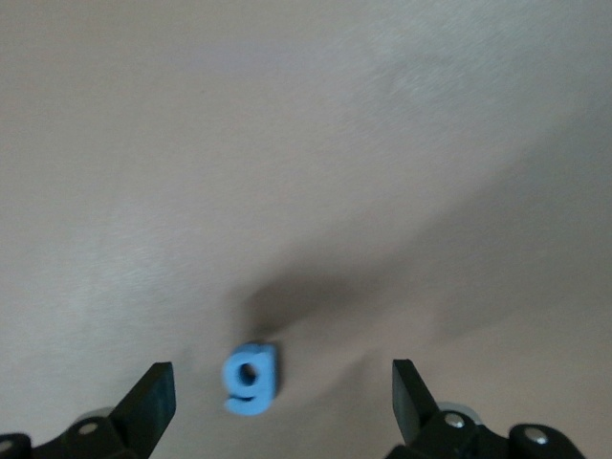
[request] How far from the camera would you say the spot at pixel x=318, y=368 is? In centimetres, please. Number only.
[reply] 18.4
[request] Estimate the distance between the camera and the spot at pixel x=372, y=159. In centimetres, please. Number only.
[reply] 17.0
[request] Give me the direct distance from the spot at pixel x=178, y=179 to the spot at pixel x=318, y=368. In centimetres, please. Number only.
[reply] 11.5
[request] Say how far the spot at pixel x=531, y=267 is from the spot at pixel x=552, y=103. In centimetres, please. Number only.
[reply] 7.4
[request] What's the depth of the spot at pixel x=531, y=267 in this frame? In centimetres, please. Number only.
[reply] 17.2
[request] Estimate the camera's range to the spot at pixel x=169, y=168. In centimetres, please. Number only.
[reply] 17.6
[request] Checking: how far is the spot at pixel x=215, y=70 from my camera right now? In centimetres, please. Number only.
[reply] 17.0
[request] Tell me the distance from the camera to the spot at pixel x=178, y=179. In centimetres, please. Number only.
[reply] 17.7
